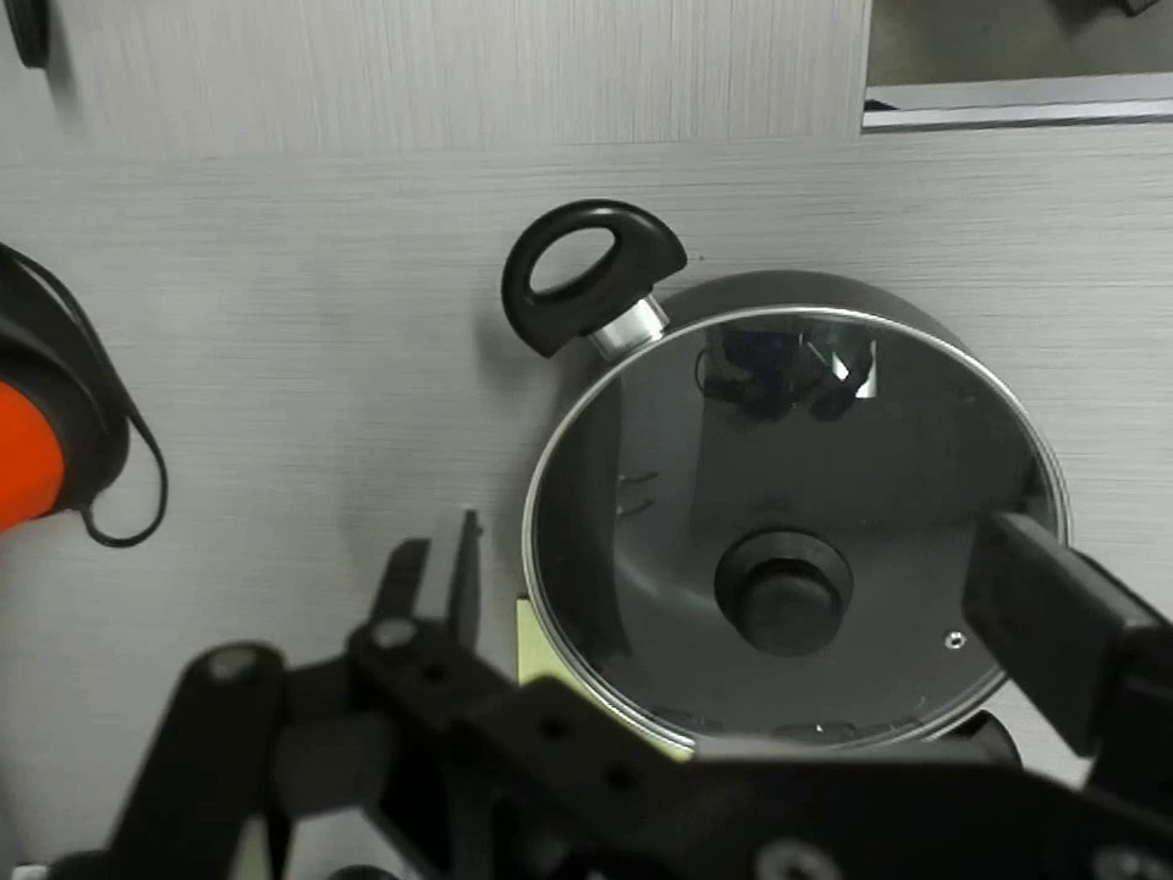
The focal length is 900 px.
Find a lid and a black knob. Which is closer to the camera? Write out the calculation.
Lid: pixel (780, 462), depth ~ 47.2 cm
Black knob: pixel (780, 582), depth ~ 39.1 cm
Depths: 39.1 < 47.2
Closer to the camera: black knob
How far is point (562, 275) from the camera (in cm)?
52.2
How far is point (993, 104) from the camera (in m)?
0.444
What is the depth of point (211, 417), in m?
0.604
